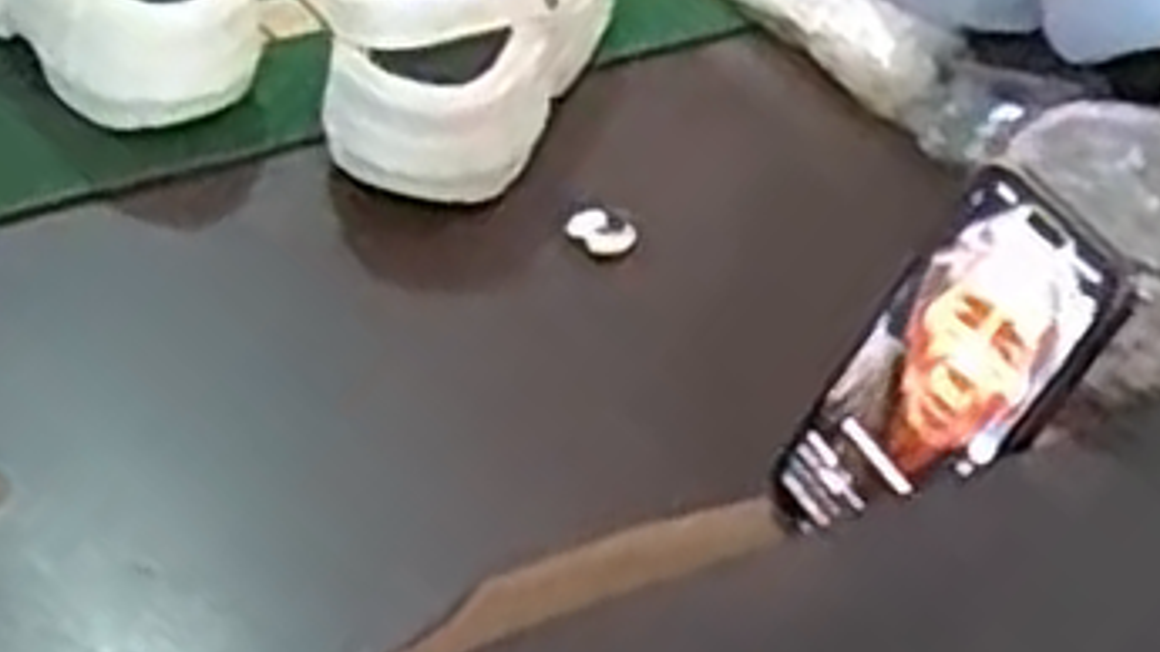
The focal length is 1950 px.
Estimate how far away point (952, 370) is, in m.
0.70
